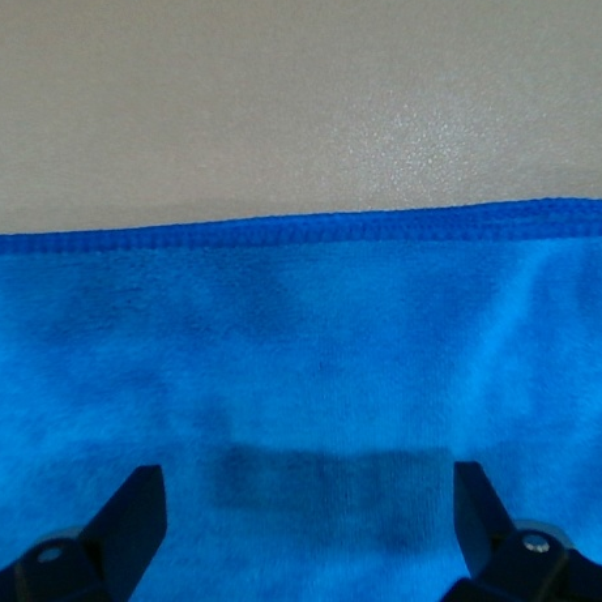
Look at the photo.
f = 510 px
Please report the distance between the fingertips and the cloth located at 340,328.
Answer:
2.0 inches
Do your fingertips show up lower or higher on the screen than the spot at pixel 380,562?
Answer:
higher
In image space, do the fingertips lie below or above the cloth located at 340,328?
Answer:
below
